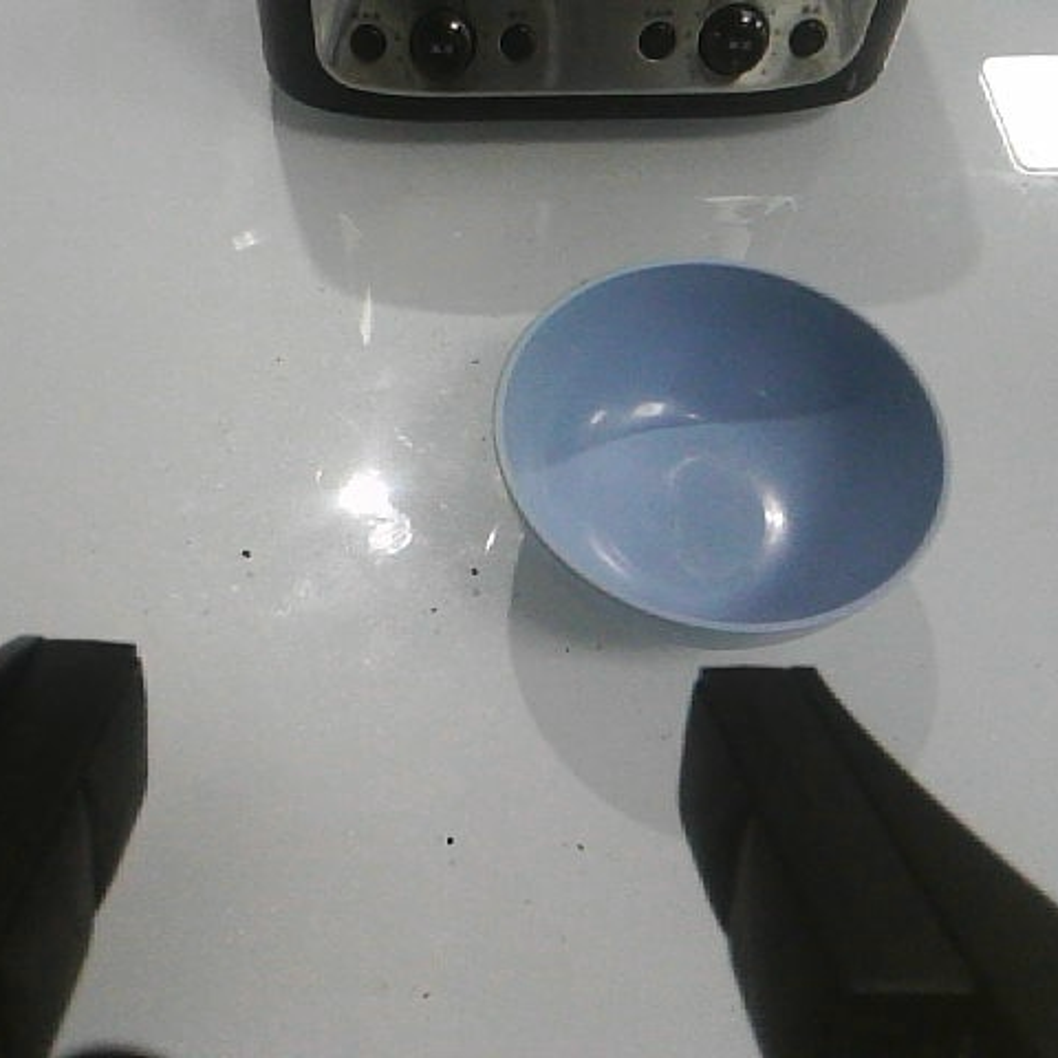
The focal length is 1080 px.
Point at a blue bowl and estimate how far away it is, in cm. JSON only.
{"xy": [721, 446], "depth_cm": 38.1}
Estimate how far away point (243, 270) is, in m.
0.434
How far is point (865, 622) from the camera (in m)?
0.353
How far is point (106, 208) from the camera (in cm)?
45.3
